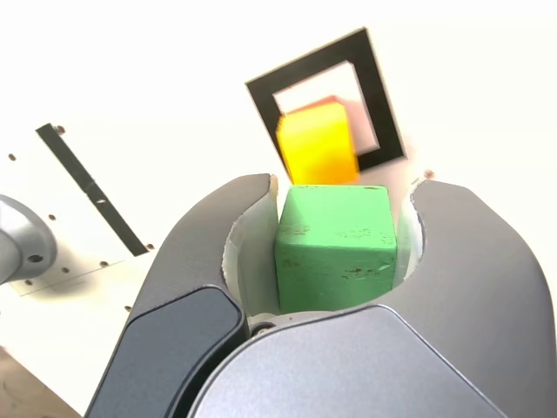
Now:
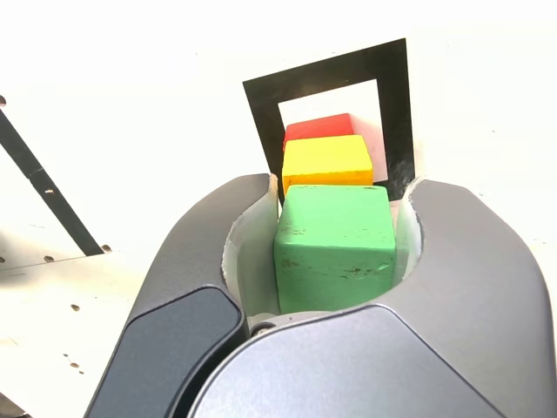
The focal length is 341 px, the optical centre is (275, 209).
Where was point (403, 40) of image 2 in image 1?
[365, 30]
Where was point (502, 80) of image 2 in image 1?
[456, 46]
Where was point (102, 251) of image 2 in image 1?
[147, 250]
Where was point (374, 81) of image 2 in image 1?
[351, 65]
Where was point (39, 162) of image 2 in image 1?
[91, 177]
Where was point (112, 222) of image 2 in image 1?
[154, 221]
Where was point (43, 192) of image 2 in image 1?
[97, 203]
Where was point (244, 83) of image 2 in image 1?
[246, 84]
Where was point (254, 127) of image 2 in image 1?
[260, 119]
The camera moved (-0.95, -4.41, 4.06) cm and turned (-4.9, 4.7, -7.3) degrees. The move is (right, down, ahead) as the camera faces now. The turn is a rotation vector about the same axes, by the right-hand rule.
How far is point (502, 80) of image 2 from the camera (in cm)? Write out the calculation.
In image 1: (456, 46)
Lens distortion: small
With the camera's turn undone = (456, 46) rotated by (4.9, -4.7, 7.3) degrees = (449, 40)
Disparity in x = 449 − 502 = -53 px
Pixels from centre = 449 − 275 = 174 px
Depth = (focal length × move right − pixels from centre × move ahead) ÷ disparity = (341 × (-0.95) − 174 × 4.06) ÷ (-53) = (-323.95 − 706.44) ÷ (-53) = -1030.39 ÷ (-53) = 19.4 cm
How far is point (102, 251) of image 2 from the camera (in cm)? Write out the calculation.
In image 1: (147, 250)
Lens distortion: small
With the camera's turn undone = (147, 250) rotated by (4.9, -4.7, 7.3) degrees = (112, 203)
Disparity in y = 203 − 251 = -48 px
Pixels from centre = 203 − 209 = -6 px
Depth = (focal length × move down − pixels from centre × move ahead) ÷ disparity = (341 × (-4.41) − (-6) × 4.06) ÷ (-48) = (-1503.81 − (-24.36)) ÷ (-48) = -1479.45 ÷ (-48) = 30.8 cm
